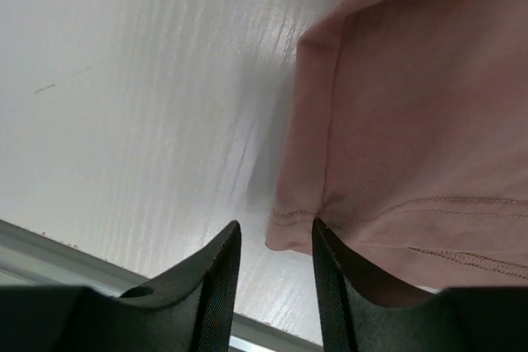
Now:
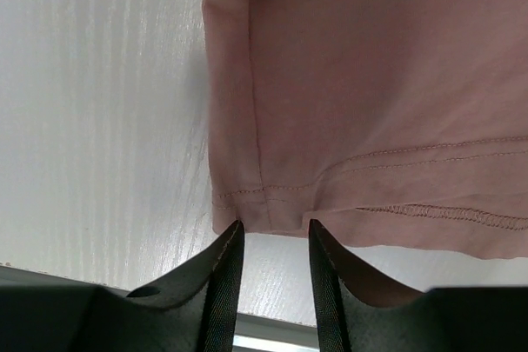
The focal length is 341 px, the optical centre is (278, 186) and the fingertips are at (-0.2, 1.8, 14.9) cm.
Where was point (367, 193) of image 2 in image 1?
[422, 235]
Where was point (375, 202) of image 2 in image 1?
[428, 244]
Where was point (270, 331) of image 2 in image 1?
[284, 345]
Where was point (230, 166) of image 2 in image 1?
[295, 189]
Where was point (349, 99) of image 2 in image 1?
[421, 144]
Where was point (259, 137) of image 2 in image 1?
[328, 168]
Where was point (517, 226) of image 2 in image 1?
out of view
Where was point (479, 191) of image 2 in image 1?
out of view
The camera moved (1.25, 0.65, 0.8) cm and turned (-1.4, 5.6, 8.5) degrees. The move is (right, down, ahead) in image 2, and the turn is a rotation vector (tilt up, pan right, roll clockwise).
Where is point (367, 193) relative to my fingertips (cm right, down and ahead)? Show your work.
Same point in image 1: (422, 235)
Lens distortion: small
With the camera's turn undone = (422, 235) rotated by (1.4, -5.6, -8.5) degrees = (389, 206)
Parallax in x = 389 - 367 = 22 px
Pixels from centre = 389 - 278 = 111 px
Depth = (focal length · move right - pixels from centre · move ahead) / parallax = (341 · 1.25 - 111 · 0.8) / 22 = (426.25 - 88.8) / 22 = 337.45 / 22 = 15.3 cm
Right of the camera = (x - centre x) · depth / focal length = (367 - 278) · 15.3 / 341 = 4.0 cm
Down from the camera = (y - centre y) · depth / focal length = (193 - 186) · 15.3 / 341 = 0.3 cm
Offset = (right, down, depth) - fingertips = (4.0, 0.3, 15.3) - (-0.2, 1.8, 14.9) = (4.2, -1.5, 0.4) cm
Would closing now pinch that exact spot? maybe
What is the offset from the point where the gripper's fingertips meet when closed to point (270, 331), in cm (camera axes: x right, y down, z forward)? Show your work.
Same point in image 1: (284, 345)
Lens distortion: small
With the camera's turn undone = (284, 345) rotated by (1.4, -5.6, -8.5) degrees = (273, 335)
Parallax in y = 335 - 331 = 4 px, too small to triangulate
Depth ≈ 19.6 cm
Right of the camera = (x - centre x) · depth / focal length = (270 - 278) · 19.6 / 341 = -0.5 cm
Down from the camera = (y - centre y) · depth / focal length = (331 - 186) · 19.6 / 341 = 8.3 cm
Offset = (right, down, depth) - fingertips = (-0.5, 8.3, 19.6) - (-0.2, 1.8, 14.9) = (-0.3, 6.5, 4.7) cm
Would closing now pinch that exact spot? no
